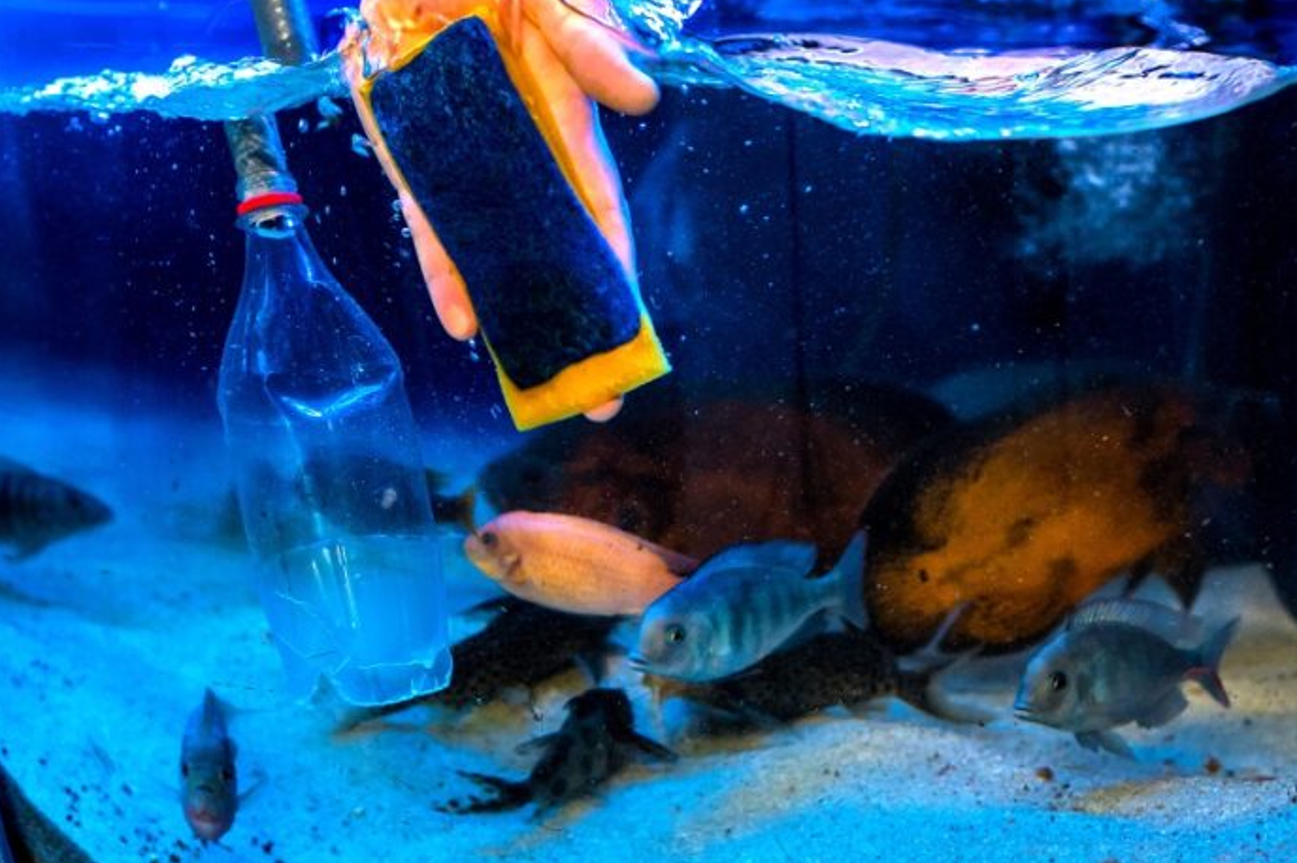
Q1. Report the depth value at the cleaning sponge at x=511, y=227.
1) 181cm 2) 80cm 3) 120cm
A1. 2)

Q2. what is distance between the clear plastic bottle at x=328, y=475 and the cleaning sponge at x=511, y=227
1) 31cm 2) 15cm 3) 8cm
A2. 2)

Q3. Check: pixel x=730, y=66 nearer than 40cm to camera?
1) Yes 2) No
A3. 2)

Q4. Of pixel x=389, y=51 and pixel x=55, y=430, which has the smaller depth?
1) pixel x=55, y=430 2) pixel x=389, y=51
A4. 2)

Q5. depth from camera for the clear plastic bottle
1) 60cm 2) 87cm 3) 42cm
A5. 2)

